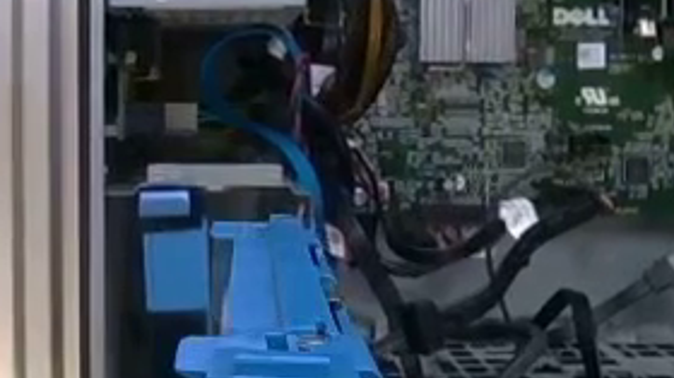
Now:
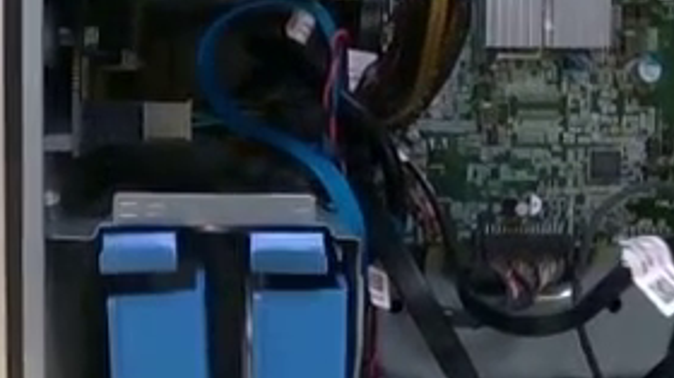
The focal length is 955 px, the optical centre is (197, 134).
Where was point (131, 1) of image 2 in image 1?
[153, 29]
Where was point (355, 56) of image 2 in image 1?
[317, 69]
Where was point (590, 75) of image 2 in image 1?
[502, 83]
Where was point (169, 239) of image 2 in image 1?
[184, 194]
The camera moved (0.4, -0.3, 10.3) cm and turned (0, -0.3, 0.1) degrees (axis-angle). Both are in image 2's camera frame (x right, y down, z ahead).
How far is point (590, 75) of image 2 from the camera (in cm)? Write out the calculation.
In image 1: (502, 83)
Lens distortion: small
Without the rotation = (502, 83) rotated by (0, 0.3, -0.1) degrees = (507, 82)
Shift in x = 507 - 590 = -83 px
Pixels from centre = 507 - 197 = 310 px
Depth = (focal length * move right - pixels from centre * move ahead) / shift = (955 * 0.4 - 310 * 10.3) / (-83) = (382 - 3193) / (-83) = -2811 / (-83) = 33.9 cm
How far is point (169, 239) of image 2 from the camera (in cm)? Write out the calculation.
In image 1: (184, 194)
Lens distortion: small
Without the rotation = (184, 194) rotated by (0, 0.3, -0.1) degrees = (189, 194)
Shift in y = 194 - 239 = -45 px
Pixels from centre = 194 - 134 = 60 px
Depth = (focal length * move down - pixels from centre * move ahead) / shift = (955 * (-0.3) - 60 * 10.3) / (-45) = (-286.5 - 618) / (-45) = -904.5 / (-45) = 20.1 cm
